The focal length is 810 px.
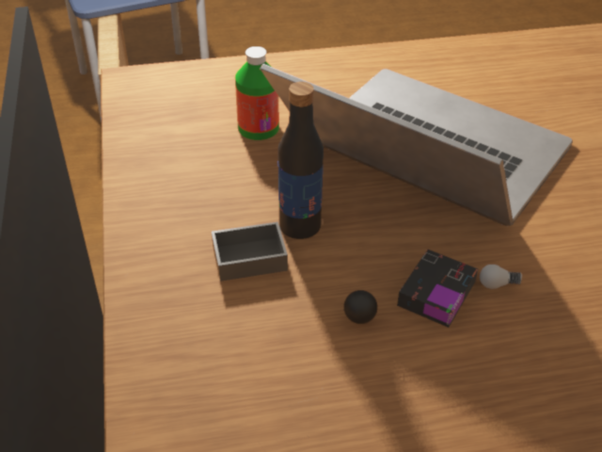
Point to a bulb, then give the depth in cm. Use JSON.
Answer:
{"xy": [499, 277], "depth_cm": 105.4}

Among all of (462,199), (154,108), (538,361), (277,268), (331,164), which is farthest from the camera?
(154,108)

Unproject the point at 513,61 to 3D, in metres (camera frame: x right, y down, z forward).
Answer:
(0.386, -0.299, 1.480)

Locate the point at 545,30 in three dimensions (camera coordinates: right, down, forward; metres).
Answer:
(0.469, -0.375, 1.561)

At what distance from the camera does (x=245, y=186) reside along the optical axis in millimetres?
1220

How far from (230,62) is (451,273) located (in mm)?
634

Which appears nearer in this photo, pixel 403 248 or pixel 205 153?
pixel 403 248

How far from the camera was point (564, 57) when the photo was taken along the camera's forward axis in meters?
1.49

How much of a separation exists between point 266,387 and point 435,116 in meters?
0.59

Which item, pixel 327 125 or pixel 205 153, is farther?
pixel 205 153

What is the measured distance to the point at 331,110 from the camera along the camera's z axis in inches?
43.56

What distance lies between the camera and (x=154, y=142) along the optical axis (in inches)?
51.05

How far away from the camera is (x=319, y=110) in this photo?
1136mm

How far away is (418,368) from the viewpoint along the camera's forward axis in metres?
0.98

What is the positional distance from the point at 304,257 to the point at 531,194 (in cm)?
35.7

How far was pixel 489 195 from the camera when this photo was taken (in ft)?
3.54

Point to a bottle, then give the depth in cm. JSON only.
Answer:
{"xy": [300, 168], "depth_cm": 105.1}

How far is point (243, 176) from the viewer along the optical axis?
4.061 ft

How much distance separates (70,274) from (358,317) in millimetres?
675
